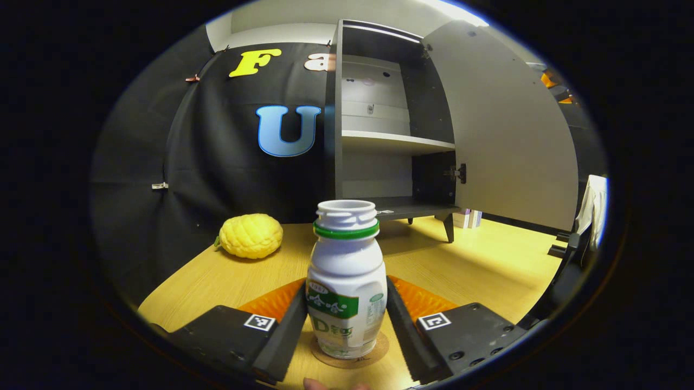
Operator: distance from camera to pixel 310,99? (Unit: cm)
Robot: 74.0 cm
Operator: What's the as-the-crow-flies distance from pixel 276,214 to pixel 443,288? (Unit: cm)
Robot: 74.3 cm
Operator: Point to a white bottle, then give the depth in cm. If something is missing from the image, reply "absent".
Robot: 346,271, 8.8 cm
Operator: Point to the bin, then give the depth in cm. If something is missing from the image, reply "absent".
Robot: absent
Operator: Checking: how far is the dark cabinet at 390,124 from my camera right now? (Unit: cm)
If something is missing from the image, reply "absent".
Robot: 67.7 cm
